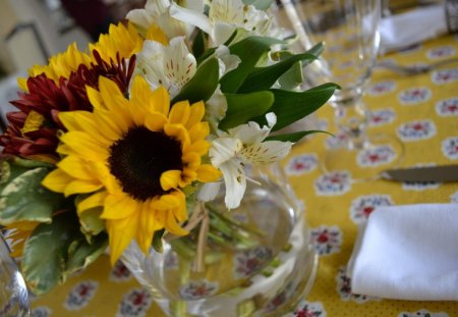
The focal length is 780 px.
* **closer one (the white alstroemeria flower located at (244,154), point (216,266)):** white alstroemeria flower located at (244,154)
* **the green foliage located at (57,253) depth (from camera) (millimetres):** 490
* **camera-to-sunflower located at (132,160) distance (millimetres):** 500
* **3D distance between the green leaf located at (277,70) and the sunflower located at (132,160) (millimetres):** 117
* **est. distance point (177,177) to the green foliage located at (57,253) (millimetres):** 91
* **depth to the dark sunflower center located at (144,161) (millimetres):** 500
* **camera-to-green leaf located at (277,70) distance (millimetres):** 529
